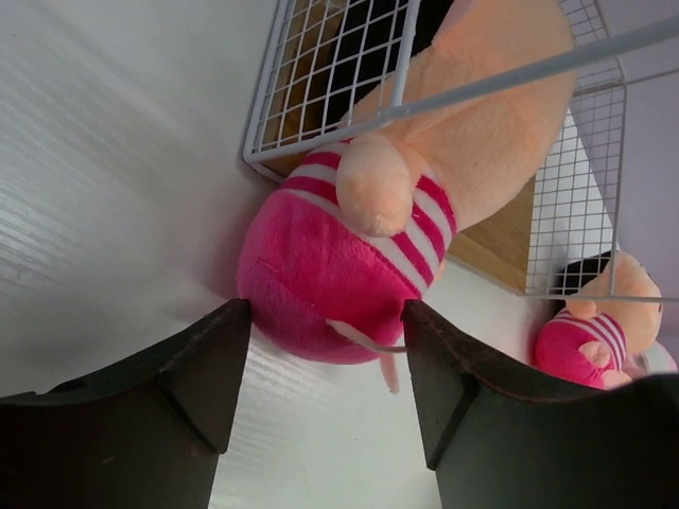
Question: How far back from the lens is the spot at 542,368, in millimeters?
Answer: 397 millimeters

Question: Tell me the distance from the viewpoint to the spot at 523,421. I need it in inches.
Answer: 2.5 inches

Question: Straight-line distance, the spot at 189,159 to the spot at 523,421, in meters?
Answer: 0.147 meters

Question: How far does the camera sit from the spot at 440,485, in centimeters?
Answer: 11.8 centimeters

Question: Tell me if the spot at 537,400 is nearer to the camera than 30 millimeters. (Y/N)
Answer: N

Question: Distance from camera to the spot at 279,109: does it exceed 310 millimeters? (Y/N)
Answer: N

